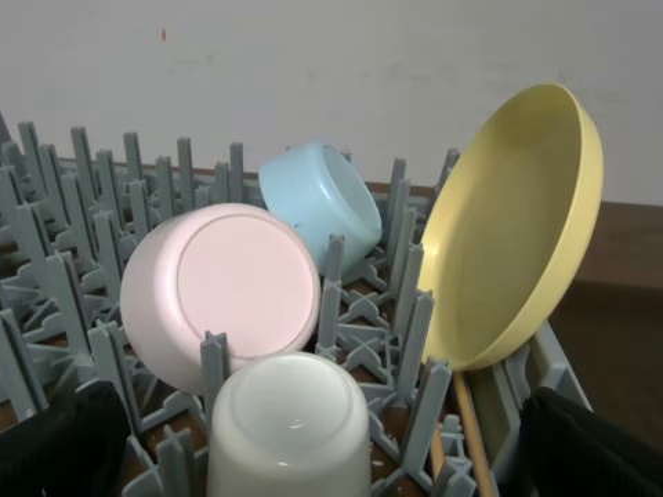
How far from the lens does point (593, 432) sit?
7.4 centimetres

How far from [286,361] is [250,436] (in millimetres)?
36

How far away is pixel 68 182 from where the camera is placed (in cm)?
36.1

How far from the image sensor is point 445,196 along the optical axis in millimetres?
361

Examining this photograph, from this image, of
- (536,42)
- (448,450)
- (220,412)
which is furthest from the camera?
(536,42)

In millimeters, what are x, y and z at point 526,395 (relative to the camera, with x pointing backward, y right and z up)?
(-233, 101, -76)

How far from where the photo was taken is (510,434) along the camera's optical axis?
23.3 centimetres

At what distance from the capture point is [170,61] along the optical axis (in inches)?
21.18

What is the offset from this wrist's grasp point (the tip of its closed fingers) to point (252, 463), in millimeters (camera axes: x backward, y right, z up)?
(-48, -23, -35)

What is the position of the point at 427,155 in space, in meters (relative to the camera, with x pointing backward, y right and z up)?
(-0.601, 0.128, 0.124)

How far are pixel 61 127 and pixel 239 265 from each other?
475 mm

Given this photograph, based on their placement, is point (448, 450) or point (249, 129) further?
point (249, 129)

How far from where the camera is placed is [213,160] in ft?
1.979

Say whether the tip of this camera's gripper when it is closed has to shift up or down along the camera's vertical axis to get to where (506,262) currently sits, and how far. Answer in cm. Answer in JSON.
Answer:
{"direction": "up", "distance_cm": 2.5}

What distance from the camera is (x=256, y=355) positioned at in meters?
0.235

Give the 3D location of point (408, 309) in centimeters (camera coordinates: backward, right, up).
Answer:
(-31.9, 5.4, -4.4)

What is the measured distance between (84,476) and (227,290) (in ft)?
0.544

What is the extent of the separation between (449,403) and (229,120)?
1.442 feet

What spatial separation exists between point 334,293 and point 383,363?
0.091 m

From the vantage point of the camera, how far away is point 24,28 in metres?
0.517

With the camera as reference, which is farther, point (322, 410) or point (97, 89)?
point (97, 89)

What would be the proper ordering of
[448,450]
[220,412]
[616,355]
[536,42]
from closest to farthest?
[220,412] < [448,450] < [616,355] < [536,42]

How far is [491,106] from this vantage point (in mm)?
568

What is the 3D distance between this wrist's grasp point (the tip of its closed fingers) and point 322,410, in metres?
0.069

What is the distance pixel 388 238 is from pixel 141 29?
0.384m

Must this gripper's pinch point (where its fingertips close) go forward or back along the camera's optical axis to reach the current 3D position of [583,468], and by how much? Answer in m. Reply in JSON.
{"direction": "back", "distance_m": 0.020}

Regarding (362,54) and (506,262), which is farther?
(362,54)
